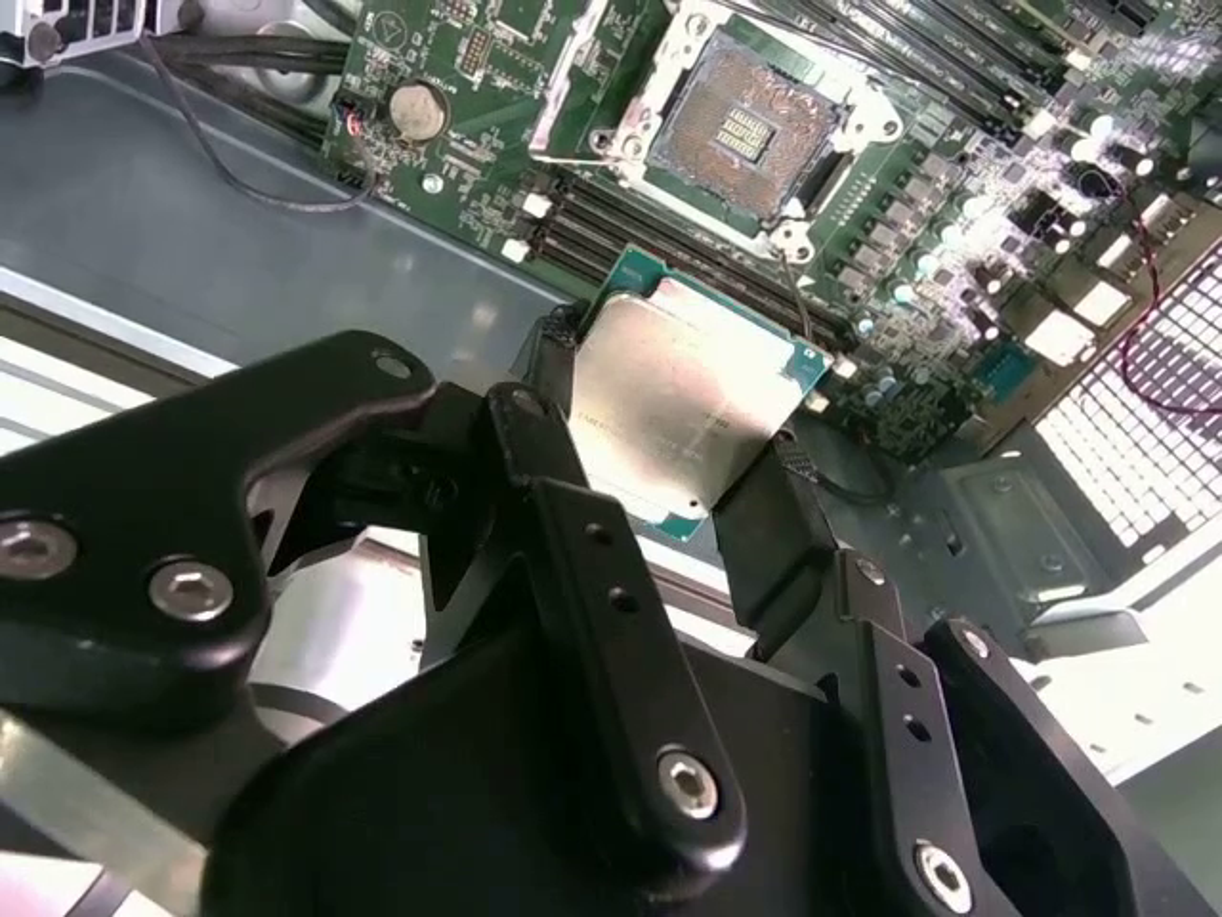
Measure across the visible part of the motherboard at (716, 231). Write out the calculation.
Physical size ≈ 28.8 cm
Edge pixels: (440, 231), (1175, 231)
Apparent size = 1175 − 440 = 735 px
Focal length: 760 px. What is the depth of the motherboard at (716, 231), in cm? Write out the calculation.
Distance from the camera = focal length × physical size ÷ apparent size = 760 × 28.8 ÷ 735 = 29.8 cm
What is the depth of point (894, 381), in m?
0.34
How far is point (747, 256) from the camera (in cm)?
31.5
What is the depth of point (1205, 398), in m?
0.26
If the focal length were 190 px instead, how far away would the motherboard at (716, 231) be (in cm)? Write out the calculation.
Distance from the camera = focal length × physical size ÷ apparent size = 190 × 28.8 ÷ 735 = 7.4 cm
